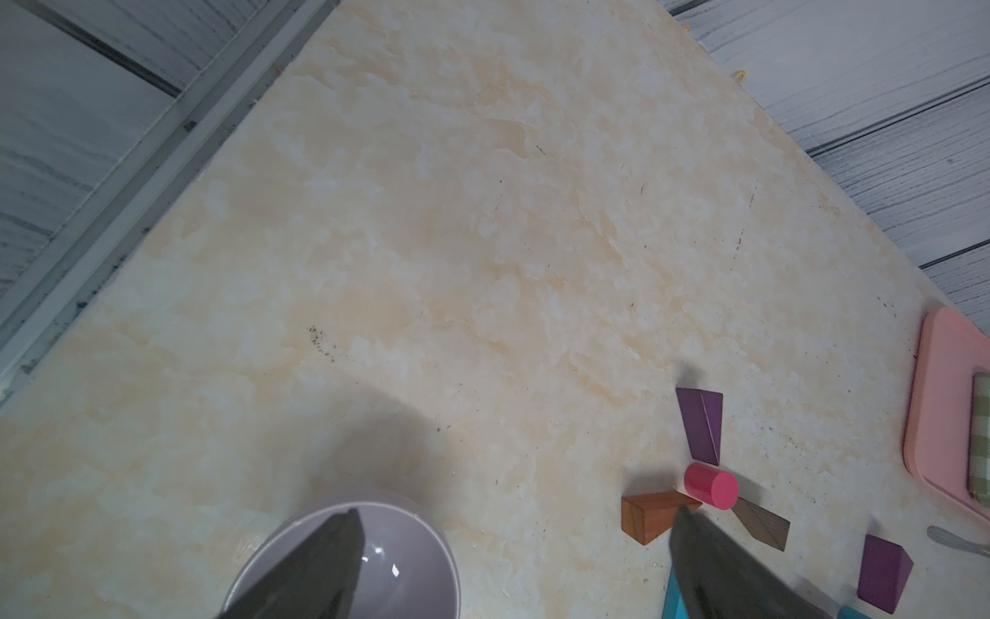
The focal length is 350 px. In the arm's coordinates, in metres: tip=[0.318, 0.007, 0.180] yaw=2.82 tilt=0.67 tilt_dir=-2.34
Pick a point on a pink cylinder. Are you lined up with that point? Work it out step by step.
Pink cylinder: pixel (713, 486)
Going straight down, the gripper lands at: (432, 430)
Gap right in the picture ≈ 0.229 m
Gap up in the picture ≈ -0.048 m
Picture right, in the arm's axes = (cos(yaw), sin(yaw)) = (cos(2.82), sin(2.82)) = (-0.949, 0.316)
Picture up, in the arm's axes = (-sin(yaw), cos(yaw)) = (-0.316, -0.949)
Move = gap right × picture right + gap up × picture up = 0.229 × (-0.949, 0.316) + (-0.048) × (-0.316, -0.949) = (-0.202, 0.118) m
New position = tip + move = (0.318, 0.007) + (-0.202, 0.118) = (0.116, 0.125) m
Length of the move = √((-0.202)² + 0.118²) = 0.234 m
Lined up (within 0.02 m)? 0.234 ≥ 0.02, so no
